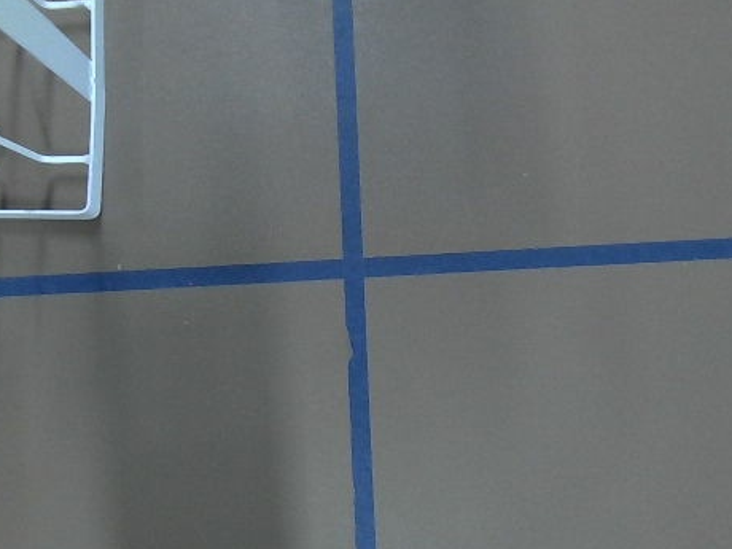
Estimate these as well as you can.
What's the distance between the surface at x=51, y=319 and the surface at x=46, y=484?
approx 8.2 centimeters
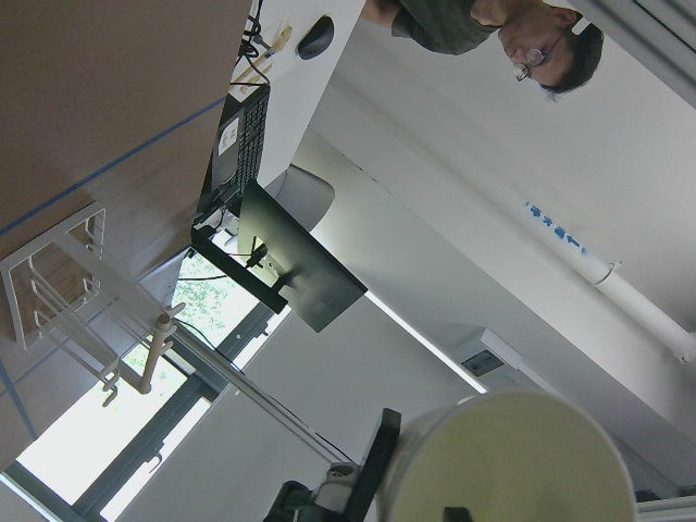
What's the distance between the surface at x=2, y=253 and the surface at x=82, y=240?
approx 11.8 centimeters
